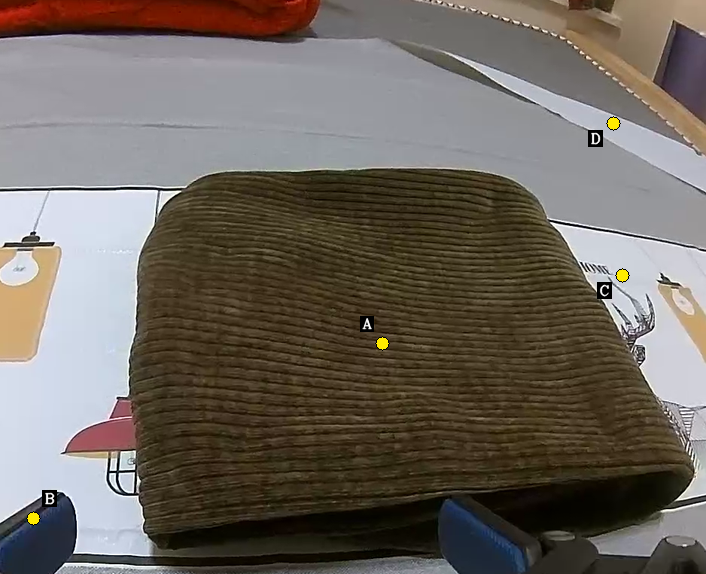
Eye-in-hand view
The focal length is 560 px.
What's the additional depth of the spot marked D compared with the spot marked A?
23.5 inches.
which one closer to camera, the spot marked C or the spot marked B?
The spot marked B.
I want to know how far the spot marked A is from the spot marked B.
8.1 inches.
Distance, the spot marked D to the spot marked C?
19.7 inches.
